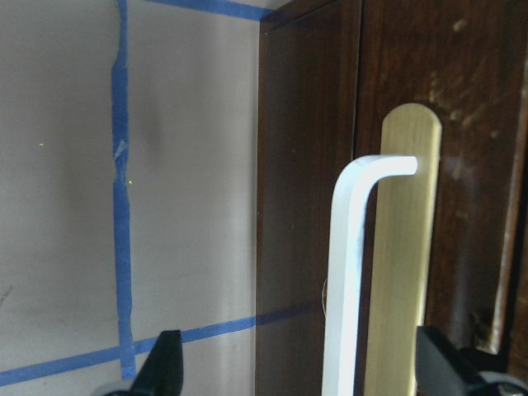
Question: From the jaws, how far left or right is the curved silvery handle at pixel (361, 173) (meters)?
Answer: Right 0.023 m

